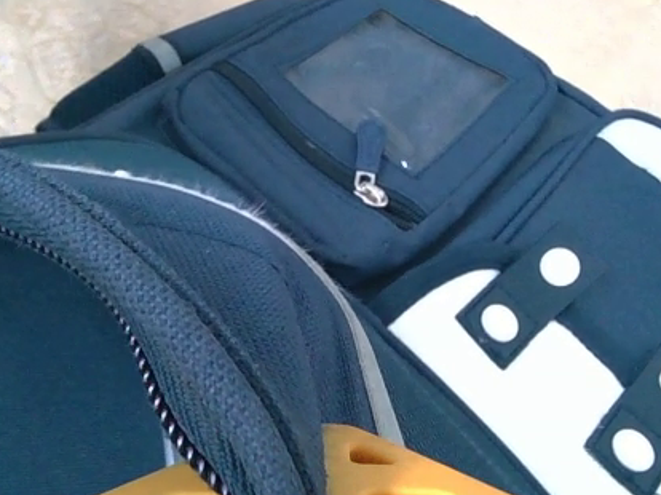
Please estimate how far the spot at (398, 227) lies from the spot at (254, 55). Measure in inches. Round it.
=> Approx. 4 inches.
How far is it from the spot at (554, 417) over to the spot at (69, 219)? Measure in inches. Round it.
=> Approx. 8 inches.
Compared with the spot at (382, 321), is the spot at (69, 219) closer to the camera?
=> Yep.
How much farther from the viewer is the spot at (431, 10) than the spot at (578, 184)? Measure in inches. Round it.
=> Approx. 2 inches.
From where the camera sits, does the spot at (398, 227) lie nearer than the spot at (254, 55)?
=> Yep.
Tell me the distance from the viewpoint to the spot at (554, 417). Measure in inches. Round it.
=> Approx. 9 inches.
